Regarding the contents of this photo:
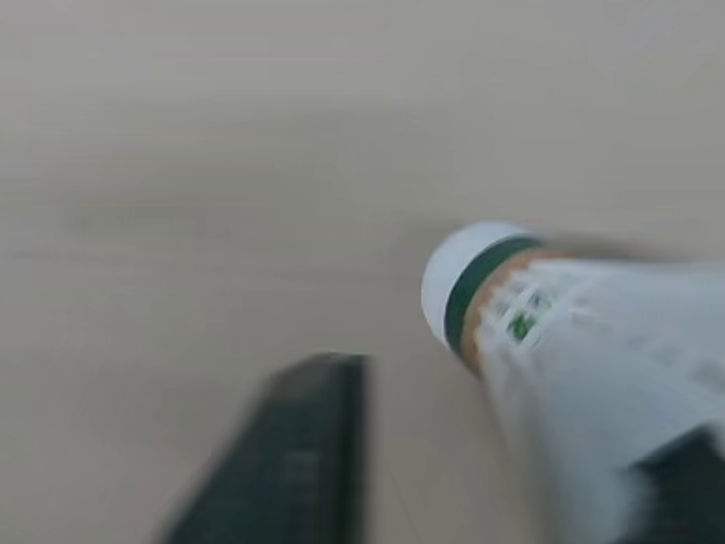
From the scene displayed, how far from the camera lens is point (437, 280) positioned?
13.5 cm

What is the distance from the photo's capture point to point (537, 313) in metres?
0.111

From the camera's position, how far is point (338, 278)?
0.524 ft

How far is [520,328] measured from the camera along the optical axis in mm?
111

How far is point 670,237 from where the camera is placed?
14.4 centimetres

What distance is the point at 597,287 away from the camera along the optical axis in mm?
111

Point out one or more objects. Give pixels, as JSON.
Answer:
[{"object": "shuttlecock", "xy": [690, 345]}]
